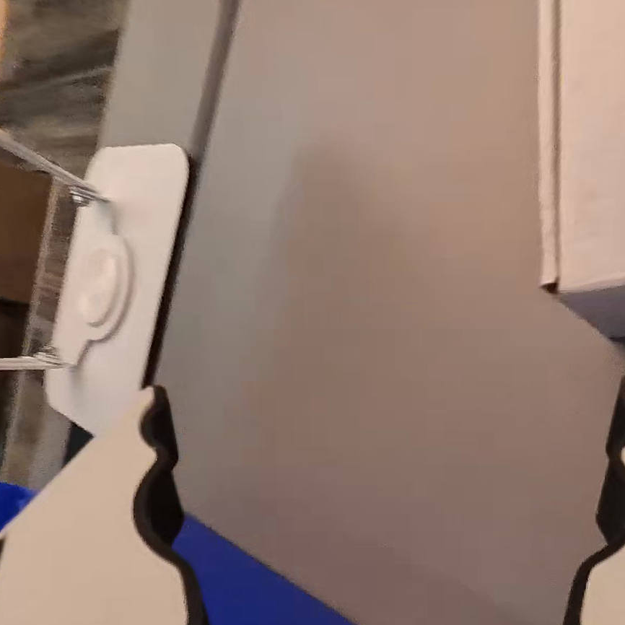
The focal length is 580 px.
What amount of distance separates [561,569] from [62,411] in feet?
1.481

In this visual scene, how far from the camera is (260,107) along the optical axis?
0.405 meters

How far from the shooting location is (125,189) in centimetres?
51.3

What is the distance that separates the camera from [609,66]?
0.174m

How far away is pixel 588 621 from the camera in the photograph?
6.2 cm

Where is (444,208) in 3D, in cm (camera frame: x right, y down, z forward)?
(6.3, -4.5, 27.6)

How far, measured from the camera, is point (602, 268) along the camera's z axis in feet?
0.518

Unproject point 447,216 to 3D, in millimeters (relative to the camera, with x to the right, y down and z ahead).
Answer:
(64, -41, 274)

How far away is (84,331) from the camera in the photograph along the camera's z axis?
1.685 feet

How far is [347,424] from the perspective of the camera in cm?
29.0

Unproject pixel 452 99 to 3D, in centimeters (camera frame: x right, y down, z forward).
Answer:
(6.8, -9.5, 28.9)

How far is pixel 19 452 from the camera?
8.525 ft

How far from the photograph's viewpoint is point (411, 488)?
25.2cm
